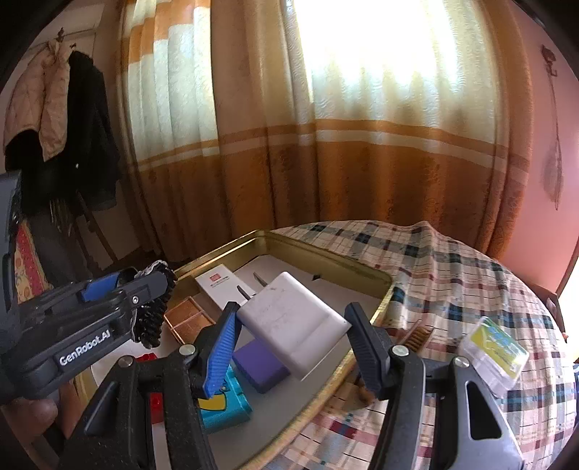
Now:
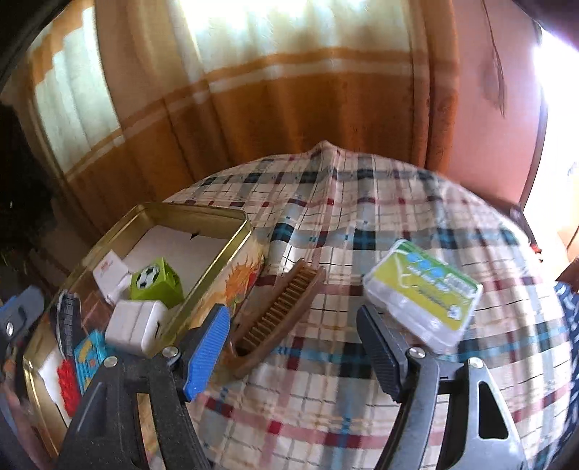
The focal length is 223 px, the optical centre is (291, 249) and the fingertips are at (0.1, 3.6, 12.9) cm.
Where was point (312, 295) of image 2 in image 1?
[423, 348]
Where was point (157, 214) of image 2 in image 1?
[273, 245]
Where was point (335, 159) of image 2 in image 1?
[433, 240]
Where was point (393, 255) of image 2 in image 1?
[480, 326]
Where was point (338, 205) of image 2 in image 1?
[436, 281]
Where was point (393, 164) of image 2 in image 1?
[474, 253]
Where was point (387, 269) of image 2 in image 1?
[477, 335]
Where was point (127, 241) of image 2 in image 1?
[235, 261]
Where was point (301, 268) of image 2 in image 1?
[419, 327]
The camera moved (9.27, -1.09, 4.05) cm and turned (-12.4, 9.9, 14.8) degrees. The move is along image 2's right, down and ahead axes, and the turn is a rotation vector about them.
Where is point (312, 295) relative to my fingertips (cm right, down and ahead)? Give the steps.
In image 1: (423, 348)
Lens distortion: too large to triangulate
Depth by eye ≈ 15.5 cm
Right of the camera = (x - centre x) × depth / focal length = (312 - 291) × 15.5 / 223 = 1.5 cm
Down from the camera = (y - centre y) × depth / focal length = (295 - 249) × 15.5 / 223 = 3.2 cm
Offset = (right, down, depth) - fingertips = (1.5, 3.2, 15.5) - (0.1, 3.6, 12.9) = (1.4, -0.4, 2.6) cm
If I closed now, would that point be between the fingertips? no
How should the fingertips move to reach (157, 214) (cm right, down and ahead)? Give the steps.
In image 1: (273, 245)
Lens distortion: too large to triangulate
Depth by eye ≈ 24.7 cm
Right of the camera ≈ -17.3 cm
Down from the camera ≈ -4.4 cm
Offset = (right, down, depth) - fingertips = (-17.3, -4.4, 24.7) - (0.1, 3.6, 12.9) = (-17.4, -8.0, 11.8) cm
If I closed now, would that point be between the fingertips? no
